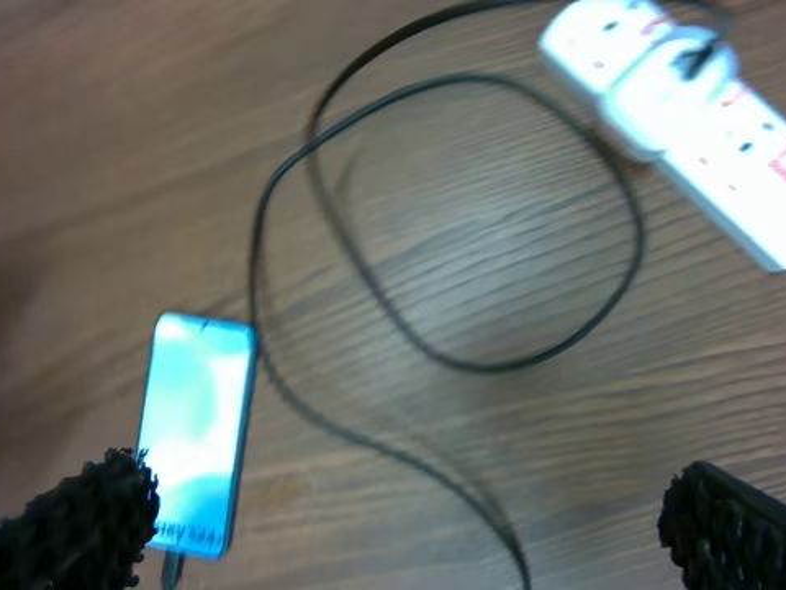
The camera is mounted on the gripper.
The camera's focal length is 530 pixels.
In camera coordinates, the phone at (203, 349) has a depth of 36cm.
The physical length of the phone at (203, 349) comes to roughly 16cm.
